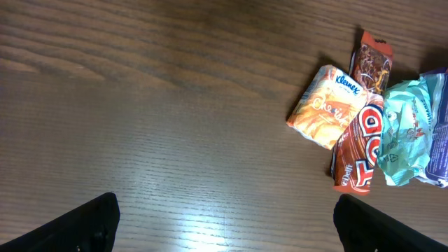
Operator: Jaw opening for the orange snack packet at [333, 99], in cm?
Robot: 5.5cm
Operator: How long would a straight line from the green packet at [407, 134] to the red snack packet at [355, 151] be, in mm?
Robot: 53mm
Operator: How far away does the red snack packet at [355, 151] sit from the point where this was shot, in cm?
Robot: 24.7cm
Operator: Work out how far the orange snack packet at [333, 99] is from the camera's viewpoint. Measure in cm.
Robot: 22.8cm
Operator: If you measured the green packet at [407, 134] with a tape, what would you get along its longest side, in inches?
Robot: 4.4in
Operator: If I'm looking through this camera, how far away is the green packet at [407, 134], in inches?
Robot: 9.3in
